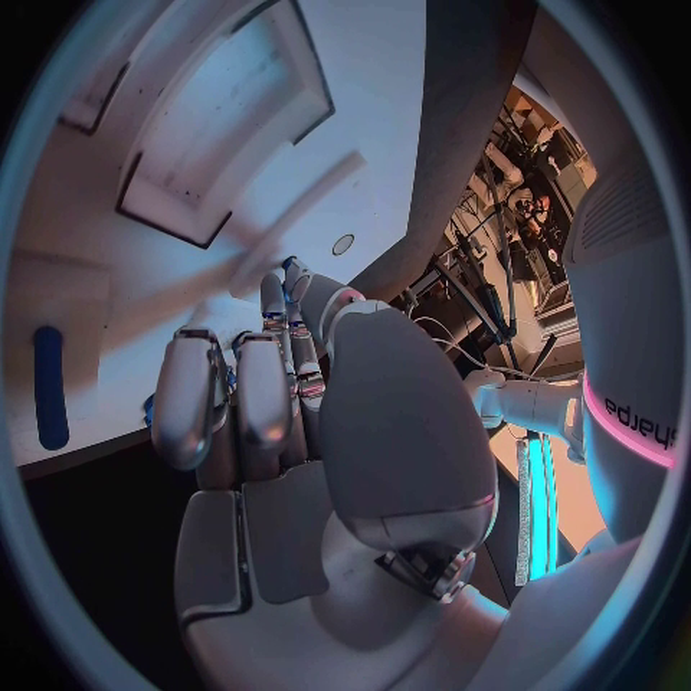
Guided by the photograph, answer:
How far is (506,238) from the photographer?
46.9 centimetres

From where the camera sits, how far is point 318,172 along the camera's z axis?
8.9 cm

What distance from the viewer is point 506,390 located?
36.3 centimetres

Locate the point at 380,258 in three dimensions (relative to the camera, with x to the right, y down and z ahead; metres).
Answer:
(0.058, -0.100, 0.265)

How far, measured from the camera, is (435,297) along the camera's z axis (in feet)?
5.043

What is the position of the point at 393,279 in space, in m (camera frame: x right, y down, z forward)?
(0.120, -0.117, 0.417)

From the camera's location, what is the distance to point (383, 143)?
0.306 feet

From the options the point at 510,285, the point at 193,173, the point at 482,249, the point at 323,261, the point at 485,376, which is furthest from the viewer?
the point at 482,249

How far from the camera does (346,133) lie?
7.6 centimetres

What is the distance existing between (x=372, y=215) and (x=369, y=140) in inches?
2.63

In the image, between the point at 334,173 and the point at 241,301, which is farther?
the point at 241,301

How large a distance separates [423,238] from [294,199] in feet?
0.958

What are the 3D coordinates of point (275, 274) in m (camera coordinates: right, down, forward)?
(-0.047, -0.041, 0.132)

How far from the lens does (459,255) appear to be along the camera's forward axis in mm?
699

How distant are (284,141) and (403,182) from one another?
0.126 metres

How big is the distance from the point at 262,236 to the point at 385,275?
0.929ft

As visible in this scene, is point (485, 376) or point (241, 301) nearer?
point (241, 301)

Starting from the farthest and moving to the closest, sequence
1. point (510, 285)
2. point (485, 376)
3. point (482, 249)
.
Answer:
point (482, 249)
point (510, 285)
point (485, 376)

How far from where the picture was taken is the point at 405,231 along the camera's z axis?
0.231m

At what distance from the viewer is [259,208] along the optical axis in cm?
8.6

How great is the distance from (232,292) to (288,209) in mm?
61

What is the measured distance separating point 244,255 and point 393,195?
0.129 meters
